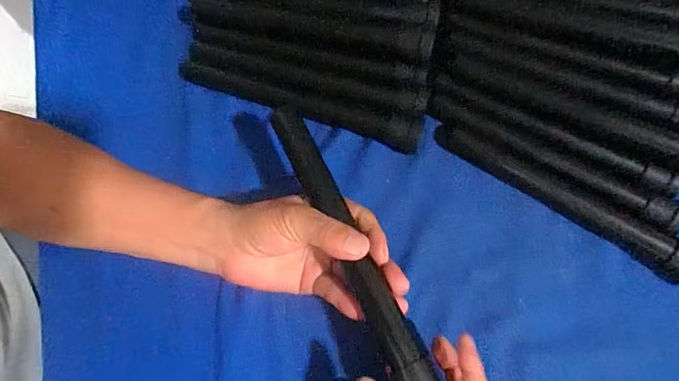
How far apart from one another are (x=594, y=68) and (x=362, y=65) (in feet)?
0.735

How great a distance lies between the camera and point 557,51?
15.28 inches

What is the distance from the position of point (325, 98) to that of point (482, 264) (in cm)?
22.2

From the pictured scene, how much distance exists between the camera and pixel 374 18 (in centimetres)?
41.5

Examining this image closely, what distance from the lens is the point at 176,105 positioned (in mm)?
431

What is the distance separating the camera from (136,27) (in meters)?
0.466

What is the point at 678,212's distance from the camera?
33.8cm

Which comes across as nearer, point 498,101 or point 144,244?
point 144,244

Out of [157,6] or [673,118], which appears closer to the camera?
[673,118]

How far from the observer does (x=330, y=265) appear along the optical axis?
1.052ft

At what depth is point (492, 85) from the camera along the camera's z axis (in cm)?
39.6

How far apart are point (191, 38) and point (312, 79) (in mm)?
139

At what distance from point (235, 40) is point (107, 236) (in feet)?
0.749

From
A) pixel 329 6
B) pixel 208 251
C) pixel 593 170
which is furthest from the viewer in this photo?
pixel 329 6

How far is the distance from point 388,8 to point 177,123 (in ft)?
0.810

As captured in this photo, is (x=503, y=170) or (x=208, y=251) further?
(x=503, y=170)

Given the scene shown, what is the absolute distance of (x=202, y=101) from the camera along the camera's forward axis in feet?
1.404

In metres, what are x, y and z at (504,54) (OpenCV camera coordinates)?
(0.164, -0.135, 0.397)

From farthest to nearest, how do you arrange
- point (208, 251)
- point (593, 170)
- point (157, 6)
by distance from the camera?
point (157, 6)
point (593, 170)
point (208, 251)

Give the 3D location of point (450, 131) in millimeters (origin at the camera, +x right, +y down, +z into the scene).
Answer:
(110, -58, 396)

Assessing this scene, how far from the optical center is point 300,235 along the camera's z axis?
28.4 centimetres

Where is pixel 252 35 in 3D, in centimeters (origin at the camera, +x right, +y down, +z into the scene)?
(-9.0, -16.0, 42.9)

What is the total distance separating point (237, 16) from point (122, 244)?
25.6 centimetres
